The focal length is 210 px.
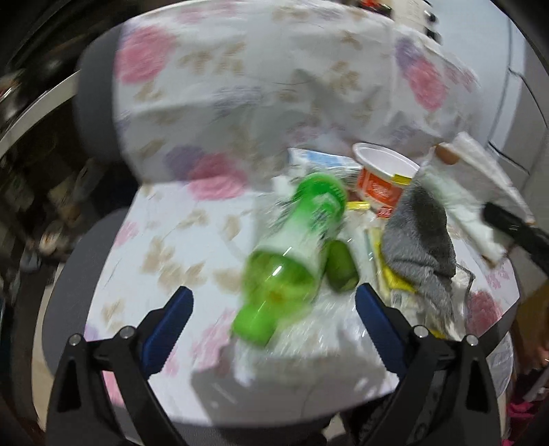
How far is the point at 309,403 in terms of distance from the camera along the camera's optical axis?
0.452ft

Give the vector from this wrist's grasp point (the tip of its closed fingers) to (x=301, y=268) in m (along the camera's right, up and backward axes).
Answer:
(0.022, 0.006, -0.029)

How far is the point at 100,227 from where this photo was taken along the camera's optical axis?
0.282 meters

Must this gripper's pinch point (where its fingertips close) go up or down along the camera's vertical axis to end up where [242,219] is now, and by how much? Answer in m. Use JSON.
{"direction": "up", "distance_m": 0.053}

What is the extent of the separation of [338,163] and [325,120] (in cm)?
7.3

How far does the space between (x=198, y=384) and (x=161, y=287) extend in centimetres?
12.3

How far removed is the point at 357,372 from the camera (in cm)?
15.6

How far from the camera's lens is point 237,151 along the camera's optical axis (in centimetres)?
31.7

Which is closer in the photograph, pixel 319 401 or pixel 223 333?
pixel 319 401

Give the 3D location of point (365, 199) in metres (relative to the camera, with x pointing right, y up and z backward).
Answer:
(0.145, 0.051, -0.311)

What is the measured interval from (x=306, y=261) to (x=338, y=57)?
302 millimetres

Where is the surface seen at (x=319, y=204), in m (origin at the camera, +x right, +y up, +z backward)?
(0.047, 0.028, -0.213)

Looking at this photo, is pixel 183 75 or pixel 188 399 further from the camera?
pixel 183 75

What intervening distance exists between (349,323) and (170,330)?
17.1 cm

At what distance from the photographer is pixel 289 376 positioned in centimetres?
15.6

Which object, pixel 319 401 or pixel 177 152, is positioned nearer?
pixel 319 401

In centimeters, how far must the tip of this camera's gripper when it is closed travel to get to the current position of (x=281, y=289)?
2.6

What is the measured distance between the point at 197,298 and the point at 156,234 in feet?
0.430

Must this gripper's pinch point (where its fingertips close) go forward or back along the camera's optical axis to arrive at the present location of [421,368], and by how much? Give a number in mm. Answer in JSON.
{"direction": "back", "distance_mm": 85}

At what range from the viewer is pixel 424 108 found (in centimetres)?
28.0

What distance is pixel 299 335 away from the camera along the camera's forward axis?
0.182 m

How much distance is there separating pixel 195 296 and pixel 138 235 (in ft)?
0.490

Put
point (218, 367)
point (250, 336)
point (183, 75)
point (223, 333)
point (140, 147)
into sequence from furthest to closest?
1. point (140, 147)
2. point (183, 75)
3. point (223, 333)
4. point (218, 367)
5. point (250, 336)

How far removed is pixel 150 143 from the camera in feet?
0.920

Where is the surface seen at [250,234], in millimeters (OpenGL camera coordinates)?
(-31, -4, -279)

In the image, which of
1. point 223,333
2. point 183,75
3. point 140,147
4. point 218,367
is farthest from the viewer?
point 140,147

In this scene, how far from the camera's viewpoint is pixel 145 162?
306 mm
